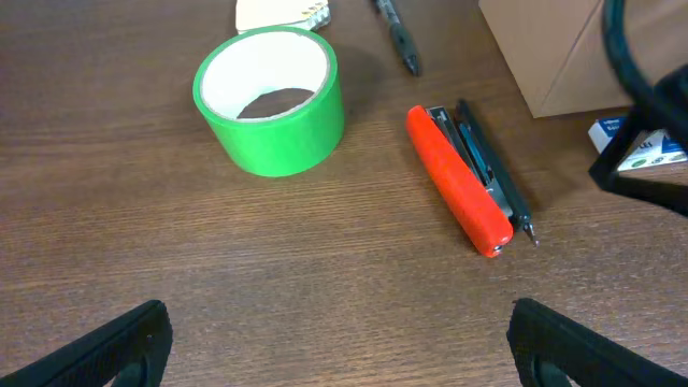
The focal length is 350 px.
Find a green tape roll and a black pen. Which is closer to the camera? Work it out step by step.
Green tape roll: at (275, 58), depth ≈ 24.6 cm
Black pen: at (404, 46), depth ≈ 27.6 cm
Depths: 24.6 < 27.6
Closer to the camera: green tape roll
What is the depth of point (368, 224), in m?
0.210
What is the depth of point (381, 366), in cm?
17.1
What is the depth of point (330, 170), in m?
0.231
